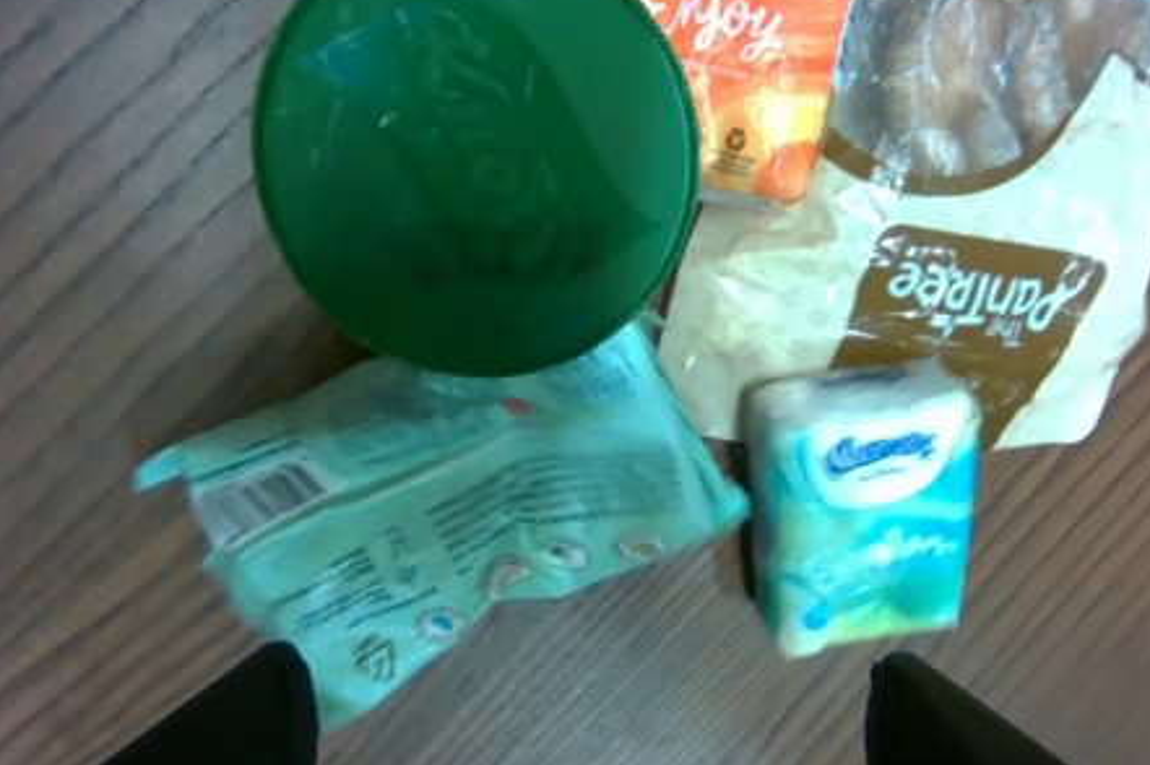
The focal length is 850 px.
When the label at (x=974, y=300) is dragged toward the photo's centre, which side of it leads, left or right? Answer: left
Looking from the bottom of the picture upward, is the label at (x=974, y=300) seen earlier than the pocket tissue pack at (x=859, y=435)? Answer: no
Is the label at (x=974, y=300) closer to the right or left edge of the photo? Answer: right
